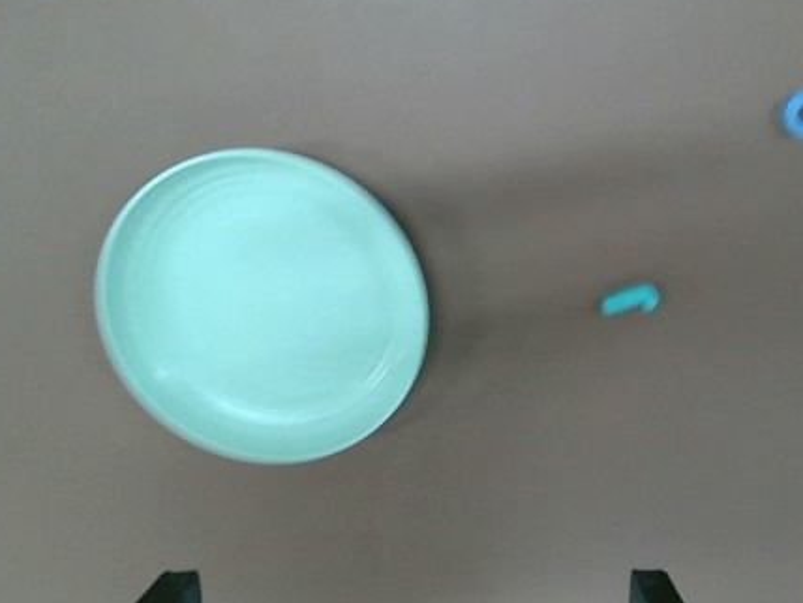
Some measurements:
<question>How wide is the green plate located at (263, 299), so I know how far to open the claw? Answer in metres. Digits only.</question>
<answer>0.197</answer>
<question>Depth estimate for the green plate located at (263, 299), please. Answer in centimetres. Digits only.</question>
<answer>45.2</answer>
